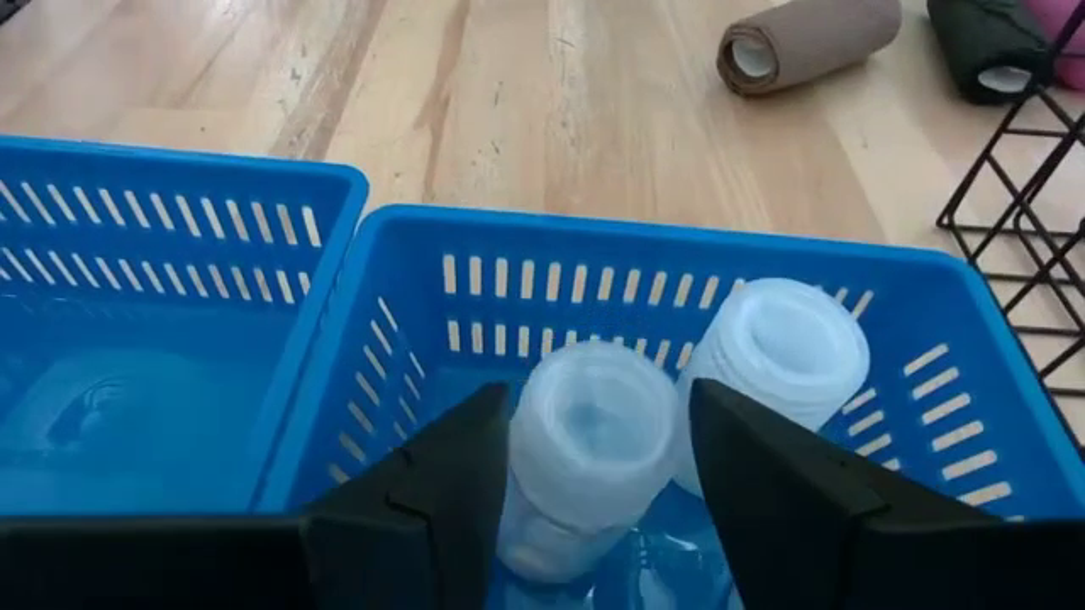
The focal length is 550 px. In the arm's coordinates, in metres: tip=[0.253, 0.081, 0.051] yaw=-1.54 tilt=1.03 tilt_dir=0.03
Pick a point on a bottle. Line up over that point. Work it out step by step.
Bottle: at (590, 422)
Spot straight below the gripper: (597, 405)
Gap right in the picture ≈ -0.002 m
Gap up in the picture ≈ -0.003 m
Picture right, in the arm's axes = (cos(yaw), sin(yaw)) = (cos(-1.54), sin(-1.54)) = (0.031, -1.000)
Picture up, in the arm's axes = (-sin(yaw), cos(yaw)) = (1.000, 0.031)
Move = gap right * picture right + gap up * picture up = -0.002 * (0.031, -1.000) + (-0.003) * (1.000, 0.031) = (-0.003, 0.002) m
Goal = tip + move = (0.253, 0.081) + (-0.003, 0.002) = (0.250, 0.083) m
Distance to move = sqrt((-0.003)^2 + 0.002^2) = 0.004 m
Already lined up (within 0.02 m)? 0.004 < 0.02, so yes
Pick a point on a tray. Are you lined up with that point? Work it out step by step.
Tray: at (407, 255)
Spot straight below the gripper: (597, 405)
Gap right in the picture ≈ -0.047 m
Gap up in the picture ≈ 0.044 m
Picture right, in the arm's axes = (cos(yaw), sin(yaw)) = (cos(-1.54), sin(-1.54)) = (0.031, -1.000)
Picture up, in the arm's axes = (-sin(yaw), cos(yaw)) = (1.000, 0.031)
Move = gap right * picture right + gap up * picture up = -0.047 * (0.031, -1.000) + 0.044 * (1.000, 0.031) = (0.043, 0.048) m
Goal = tip + move = (0.253, 0.081) + (0.043, 0.048) = (0.296, 0.129) m
Distance to move = sqrt(0.043^2 + 0.048^2) = 0.064 m
Lined up (within 0.02 m)? 0.064 >= 0.02, so no
